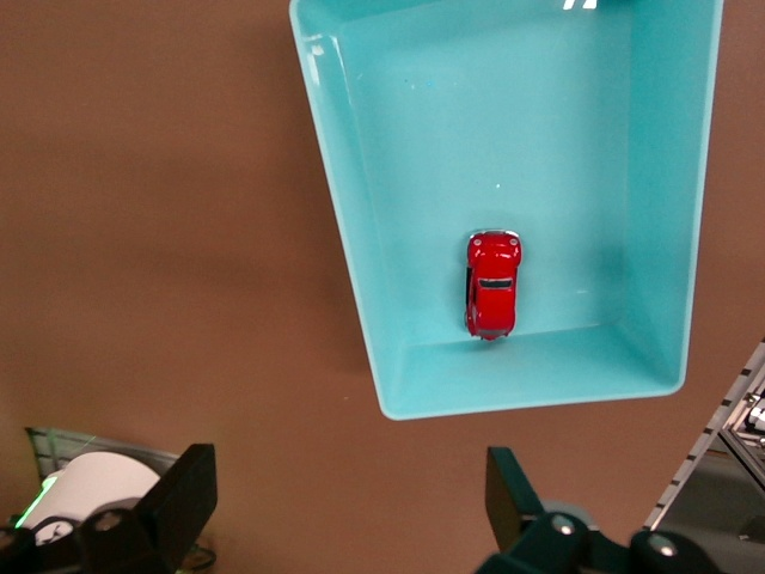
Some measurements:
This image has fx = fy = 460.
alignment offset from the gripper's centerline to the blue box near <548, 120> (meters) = 0.14 right / 0.17 up
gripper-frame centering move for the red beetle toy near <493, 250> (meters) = 0.11 right / 0.07 up
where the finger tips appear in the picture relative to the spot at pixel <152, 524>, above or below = above
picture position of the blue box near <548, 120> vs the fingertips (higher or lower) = higher
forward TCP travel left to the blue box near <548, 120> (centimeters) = 23
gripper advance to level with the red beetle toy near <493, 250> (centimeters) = 24
